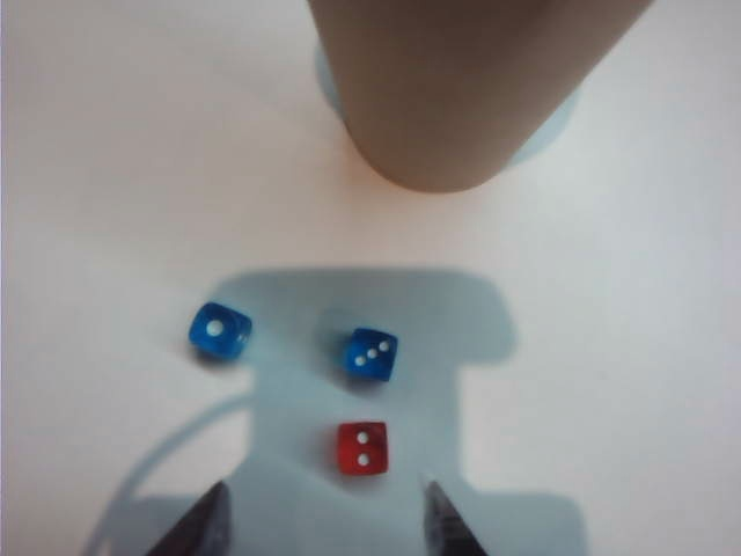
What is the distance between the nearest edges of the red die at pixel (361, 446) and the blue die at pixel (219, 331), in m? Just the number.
0.031

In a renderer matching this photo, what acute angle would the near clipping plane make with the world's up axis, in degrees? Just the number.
76

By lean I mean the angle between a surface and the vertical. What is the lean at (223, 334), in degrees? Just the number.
76

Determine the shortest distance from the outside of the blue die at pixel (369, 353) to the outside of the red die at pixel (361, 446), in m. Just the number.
0.010

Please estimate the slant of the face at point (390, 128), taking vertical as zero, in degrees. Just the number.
8

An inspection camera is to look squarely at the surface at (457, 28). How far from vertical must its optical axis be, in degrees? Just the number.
80

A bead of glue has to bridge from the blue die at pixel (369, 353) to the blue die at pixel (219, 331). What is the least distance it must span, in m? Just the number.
0.025

